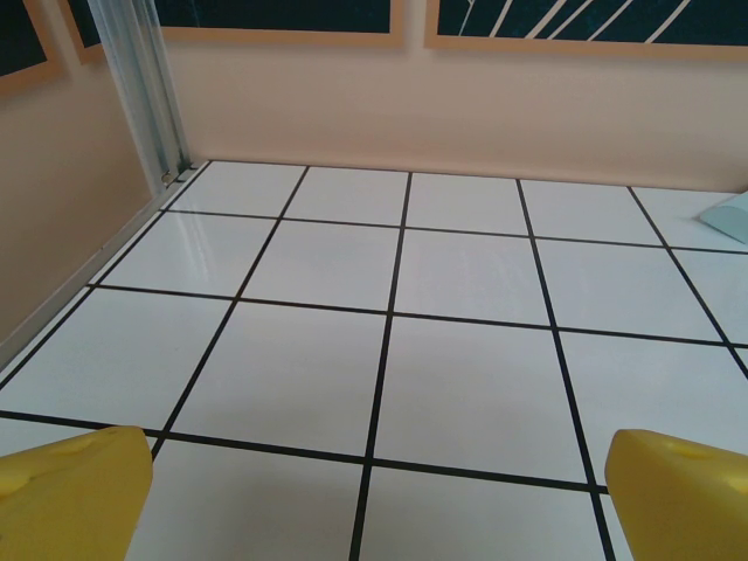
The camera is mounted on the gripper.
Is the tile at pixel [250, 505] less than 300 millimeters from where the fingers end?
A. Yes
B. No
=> A.
